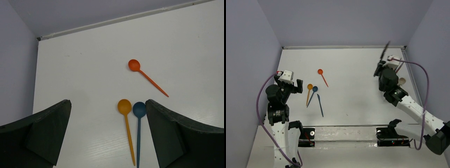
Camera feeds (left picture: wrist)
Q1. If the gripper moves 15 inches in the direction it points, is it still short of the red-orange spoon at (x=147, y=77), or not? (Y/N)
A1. N

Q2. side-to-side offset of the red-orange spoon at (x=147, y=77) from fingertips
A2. right by 4.7 inches

